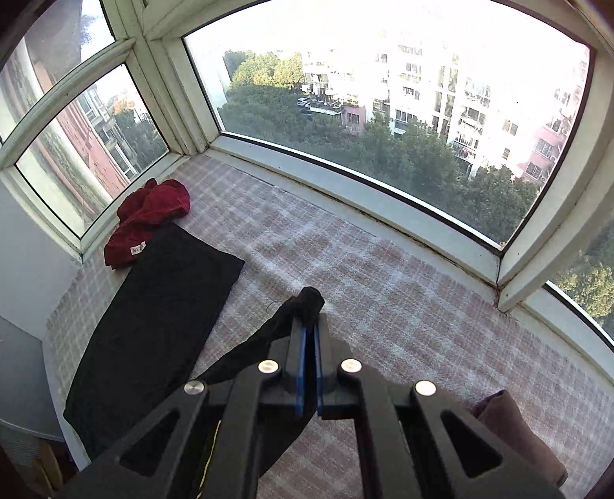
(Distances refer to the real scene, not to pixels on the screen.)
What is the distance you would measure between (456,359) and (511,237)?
0.504 feet

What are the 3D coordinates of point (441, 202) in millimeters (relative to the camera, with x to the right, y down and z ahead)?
(178, -63, 282)

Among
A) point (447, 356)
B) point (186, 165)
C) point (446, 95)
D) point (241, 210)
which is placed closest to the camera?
point (446, 95)

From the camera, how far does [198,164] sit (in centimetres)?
50.6

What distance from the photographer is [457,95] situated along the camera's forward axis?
0.553 feet

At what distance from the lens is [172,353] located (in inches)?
9.99

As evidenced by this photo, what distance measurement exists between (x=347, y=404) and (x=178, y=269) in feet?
1.129

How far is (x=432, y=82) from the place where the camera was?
17.6cm

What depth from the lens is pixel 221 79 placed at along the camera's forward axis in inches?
14.26

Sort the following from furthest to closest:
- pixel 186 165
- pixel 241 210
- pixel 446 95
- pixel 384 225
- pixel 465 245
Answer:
pixel 186 165
pixel 241 210
pixel 384 225
pixel 465 245
pixel 446 95

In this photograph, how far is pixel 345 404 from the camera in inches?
2.44

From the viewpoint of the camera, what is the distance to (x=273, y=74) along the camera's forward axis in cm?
29.3

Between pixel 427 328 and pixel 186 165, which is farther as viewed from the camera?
pixel 186 165

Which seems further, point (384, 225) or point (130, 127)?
point (130, 127)

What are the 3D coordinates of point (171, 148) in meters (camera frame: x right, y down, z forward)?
(-0.356, -0.265, 0.525)

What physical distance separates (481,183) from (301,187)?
0.882 feet

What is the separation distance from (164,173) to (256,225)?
0.358m

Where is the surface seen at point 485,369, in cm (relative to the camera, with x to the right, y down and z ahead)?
(19.7, 13.2, 19.0)

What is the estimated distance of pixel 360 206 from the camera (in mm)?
330

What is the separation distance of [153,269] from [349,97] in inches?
15.33

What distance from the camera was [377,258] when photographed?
292 millimetres

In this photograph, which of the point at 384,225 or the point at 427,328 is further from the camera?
the point at 384,225

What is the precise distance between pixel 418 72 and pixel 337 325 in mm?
285
